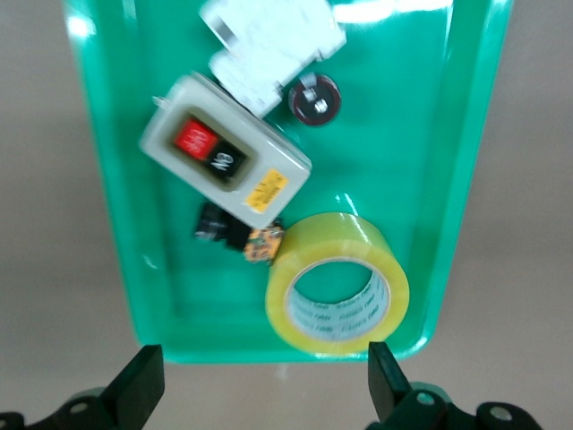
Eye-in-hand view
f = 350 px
Moving straight along its axis, the tool tip reaches the level of the green tray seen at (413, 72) after 9.1 centimeters.
Looking down the gripper's axis, the fingertips are behind the tape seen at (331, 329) by 13.1 centimeters.
The horizontal offset in the image from the tool tip to the green tray is 9.7 centimeters right.
